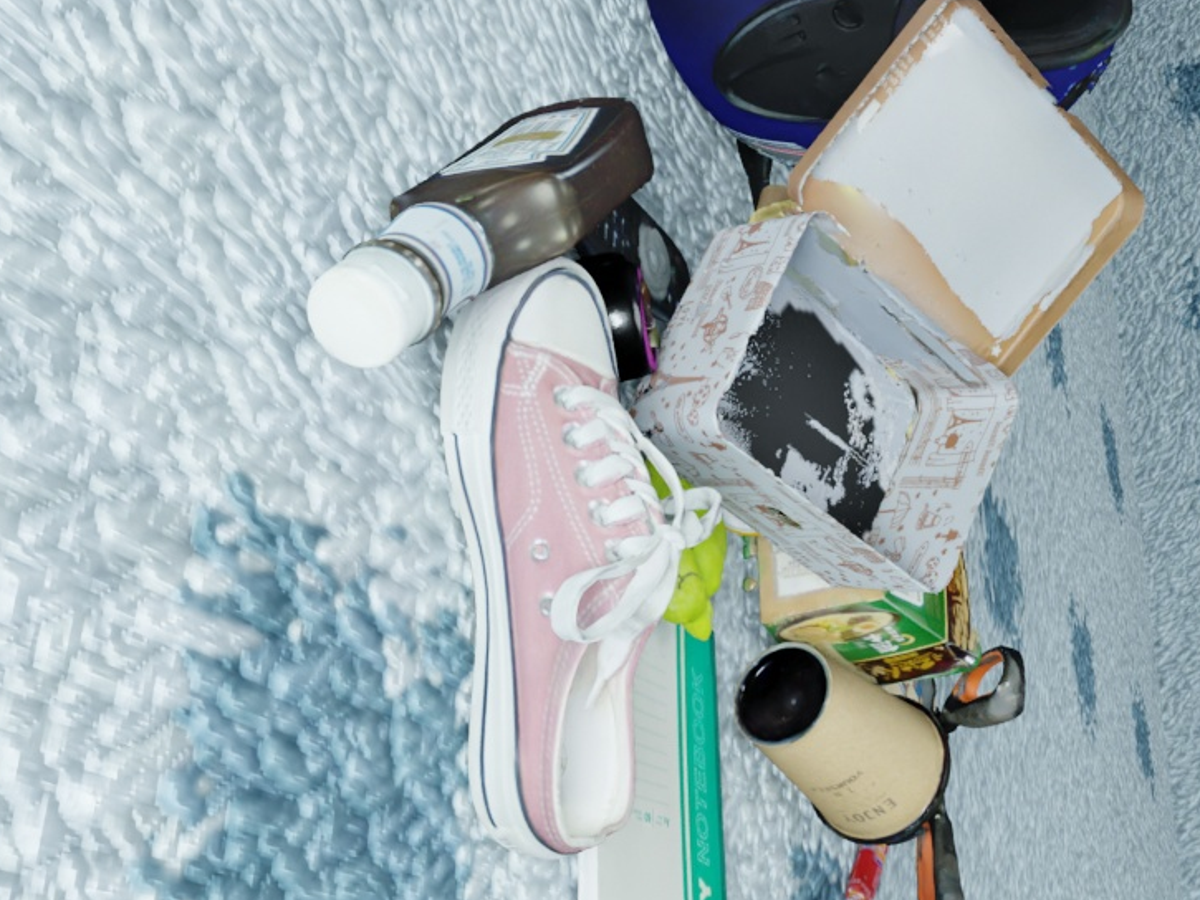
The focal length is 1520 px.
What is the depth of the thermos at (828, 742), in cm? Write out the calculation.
Edges: (747, 671), (932, 813)
True size parallel to the image plane ≈ 13.3 cm
Size in the image = √((932 - 747)² + (813 - 671)²) = 233 px
Distance from the camera = focal length × true size / size in the image = 1520 × 13.3 / 233 = 86.8 cm
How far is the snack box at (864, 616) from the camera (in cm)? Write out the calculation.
Edges: (759, 606), (972, 624)
True size parallel to the image plane ≈ 12.7 cm
Size in the image = √((972 - 759)² + (624 - 606)²) = 214 px
Distance from the camera = focal length × true size / size in the image = 1520 × 12.7 / 214 = 90.2 cm
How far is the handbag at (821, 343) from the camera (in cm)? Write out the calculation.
Edges: (825, 213), (825, 510)
True size parallel to the image plane ≈ 18.2 cm
Size in the image = 510 - 213 = 297 px
Distance from the camera = focal length × true size / size in the image = 1520 × 18.2 / 297 = 93.1 cm
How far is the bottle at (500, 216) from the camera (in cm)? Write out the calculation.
Edges: (314, 338), (640, 117)
True size parallel to the image plane ≈ 14.9 cm
Size in the image = √((640 - 314)² + (338 - 117)²) = 394 px
Distance from the camera = focal length × true size / size in the image = 1520 × 14.9 / 394 = 57.5 cm
